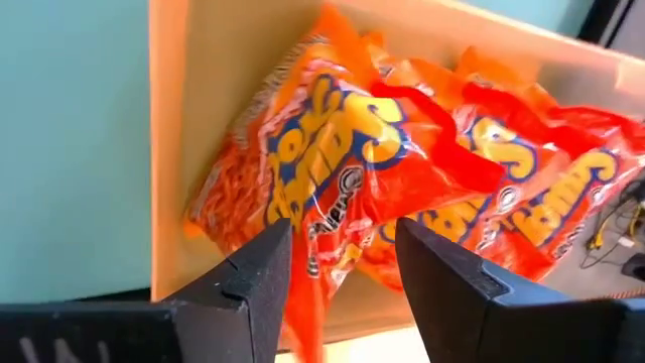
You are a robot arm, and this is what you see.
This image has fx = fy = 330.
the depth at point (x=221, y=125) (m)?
Approximately 0.172 m.
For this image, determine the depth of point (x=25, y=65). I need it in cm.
Approximately 13.5 cm.
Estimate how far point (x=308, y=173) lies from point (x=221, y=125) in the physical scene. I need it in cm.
Just about 7.9 cm.
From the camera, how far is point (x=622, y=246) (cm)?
The camera is 228.9 cm from point (x=622, y=246).
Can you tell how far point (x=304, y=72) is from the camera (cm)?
13.2 cm from the camera.
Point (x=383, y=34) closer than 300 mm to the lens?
Yes
